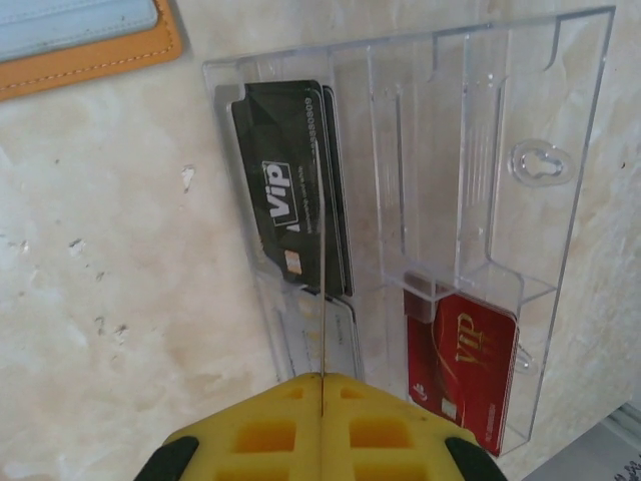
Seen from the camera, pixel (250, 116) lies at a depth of 15.1cm.
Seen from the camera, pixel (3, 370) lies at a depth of 16.7cm.
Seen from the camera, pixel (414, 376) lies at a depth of 21.4cm.
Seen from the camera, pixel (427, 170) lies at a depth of 23.3cm.
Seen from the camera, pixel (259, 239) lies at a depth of 20.0cm.
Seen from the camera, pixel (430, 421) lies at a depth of 6.8cm.
